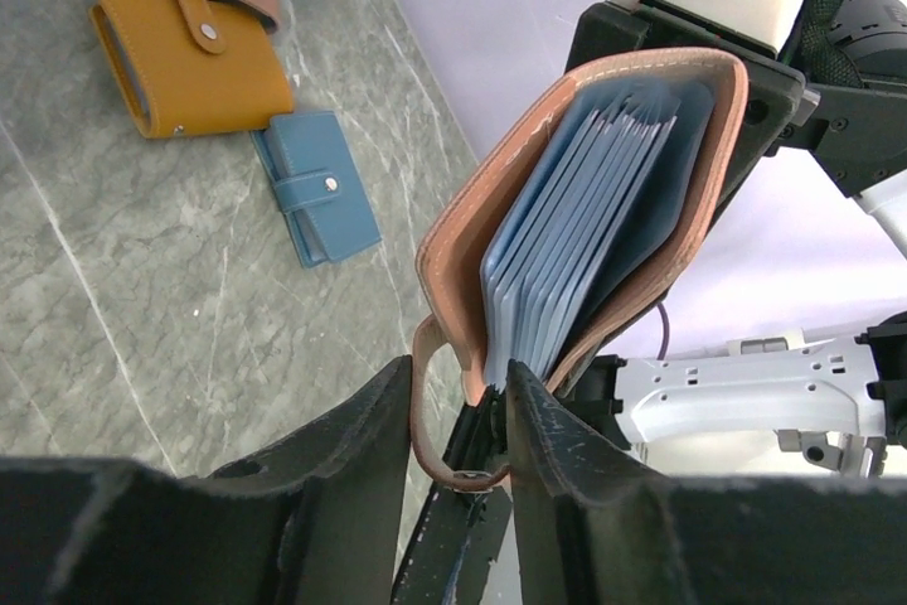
Turned upside down by a half turn, would the image show the snap-strap wallet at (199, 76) in its right half?

yes

To tow the snap-strap wallet closer to the centre of the photo, which side of it should the rope be tied to, left or right?

right

After a left-right mirror of this image, would the card holder at (304, 151) sit in the right or left half?

right

